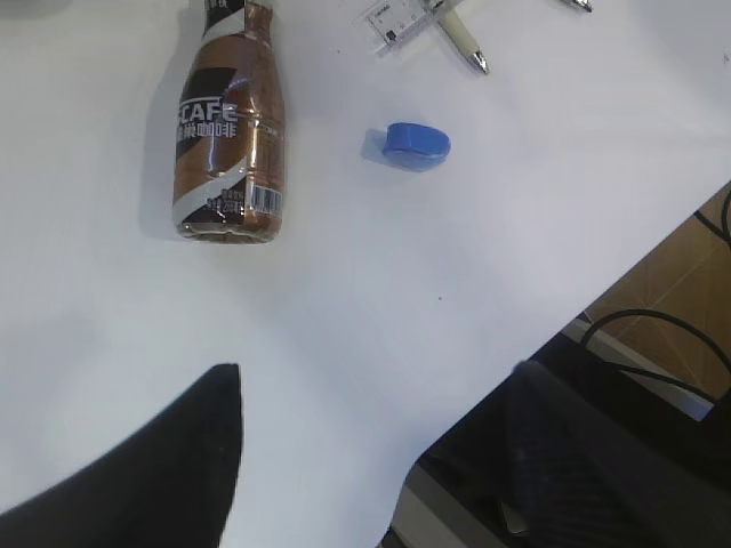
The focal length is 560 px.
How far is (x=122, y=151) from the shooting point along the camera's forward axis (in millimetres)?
335

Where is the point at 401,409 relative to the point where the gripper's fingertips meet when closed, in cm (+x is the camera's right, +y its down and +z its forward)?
(2.0, 6.7, 23.9)

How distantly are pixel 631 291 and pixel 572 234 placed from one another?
90.1 centimetres

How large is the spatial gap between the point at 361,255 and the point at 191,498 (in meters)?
0.275

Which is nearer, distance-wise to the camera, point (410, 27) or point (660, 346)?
point (410, 27)

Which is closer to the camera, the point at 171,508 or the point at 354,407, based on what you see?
the point at 171,508

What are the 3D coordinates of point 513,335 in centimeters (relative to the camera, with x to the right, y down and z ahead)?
(9.9, 5.3, 37.8)

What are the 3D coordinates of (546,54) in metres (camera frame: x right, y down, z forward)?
(0.125, -0.140, 0.394)

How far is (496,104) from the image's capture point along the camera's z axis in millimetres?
385

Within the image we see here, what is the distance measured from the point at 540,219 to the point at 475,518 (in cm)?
45.6

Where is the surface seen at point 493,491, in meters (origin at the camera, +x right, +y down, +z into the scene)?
(0.149, 0.276, 0.663)

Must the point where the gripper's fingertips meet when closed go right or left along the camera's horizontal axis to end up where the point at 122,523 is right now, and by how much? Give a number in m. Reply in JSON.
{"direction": "left", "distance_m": 0.030}

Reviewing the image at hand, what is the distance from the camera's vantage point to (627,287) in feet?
3.889

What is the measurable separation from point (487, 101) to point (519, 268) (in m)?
0.116

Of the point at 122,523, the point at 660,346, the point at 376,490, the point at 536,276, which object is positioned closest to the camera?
the point at 122,523

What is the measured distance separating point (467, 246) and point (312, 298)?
0.109 metres

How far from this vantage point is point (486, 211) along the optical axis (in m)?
0.379

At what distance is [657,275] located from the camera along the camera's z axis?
47.26 inches

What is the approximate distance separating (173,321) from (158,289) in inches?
0.82

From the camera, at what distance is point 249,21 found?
31.2 cm

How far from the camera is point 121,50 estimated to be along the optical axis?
33.9 cm

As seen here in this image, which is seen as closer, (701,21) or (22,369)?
(22,369)

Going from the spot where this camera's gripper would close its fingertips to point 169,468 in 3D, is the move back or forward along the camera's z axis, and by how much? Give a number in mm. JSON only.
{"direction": "back", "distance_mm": 41}

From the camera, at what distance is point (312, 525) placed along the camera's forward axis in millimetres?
344

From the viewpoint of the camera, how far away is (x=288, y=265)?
1.149 ft

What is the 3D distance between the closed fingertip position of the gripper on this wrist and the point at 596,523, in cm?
5.1

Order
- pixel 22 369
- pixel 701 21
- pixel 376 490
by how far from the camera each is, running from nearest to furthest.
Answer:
1. pixel 22 369
2. pixel 376 490
3. pixel 701 21
